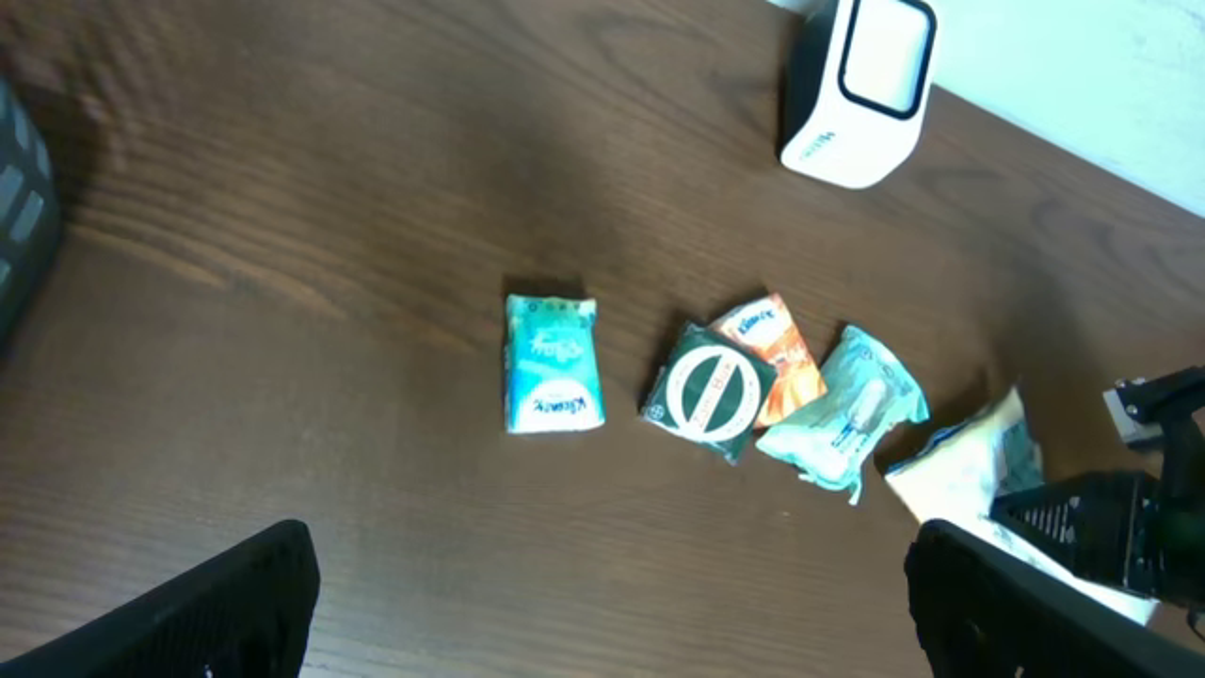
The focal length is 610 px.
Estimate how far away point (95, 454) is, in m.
0.280
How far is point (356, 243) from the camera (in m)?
0.343
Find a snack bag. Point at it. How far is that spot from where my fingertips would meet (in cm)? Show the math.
Where the fingertips would meet: pixel (602, 556), depth: about 9.5 cm
Snack bag: pixel (759, 326), depth: about 38.9 cm
Forward = object depth - fingertip depth = 38.9 - 9.5 = 29.4 cm
Right of the fingertips: about 9.7 cm
Down from the fingertips: about -4.2 cm
Total distance = sqrt(forward^2 + right^2 + down^2) = sqrt(29.4^2 + 9.7^2 + (-4.2)^2) = 31.2 cm
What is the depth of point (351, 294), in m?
0.335
